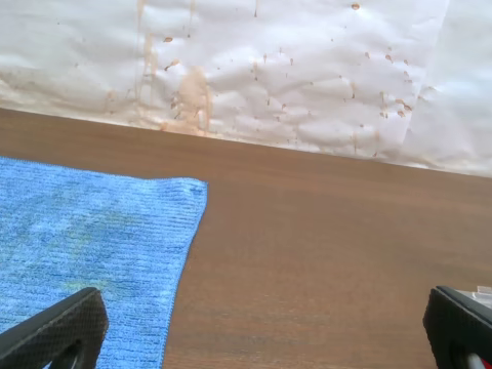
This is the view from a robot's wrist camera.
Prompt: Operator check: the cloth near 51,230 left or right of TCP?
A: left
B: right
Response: A

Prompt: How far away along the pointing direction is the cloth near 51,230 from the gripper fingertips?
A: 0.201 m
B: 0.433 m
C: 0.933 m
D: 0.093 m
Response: A

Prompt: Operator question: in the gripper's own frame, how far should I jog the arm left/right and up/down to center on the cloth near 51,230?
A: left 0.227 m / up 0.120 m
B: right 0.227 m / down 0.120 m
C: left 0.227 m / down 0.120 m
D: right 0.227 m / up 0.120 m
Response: C

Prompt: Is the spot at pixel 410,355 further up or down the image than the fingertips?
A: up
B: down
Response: B

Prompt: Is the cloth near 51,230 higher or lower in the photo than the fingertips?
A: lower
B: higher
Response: B

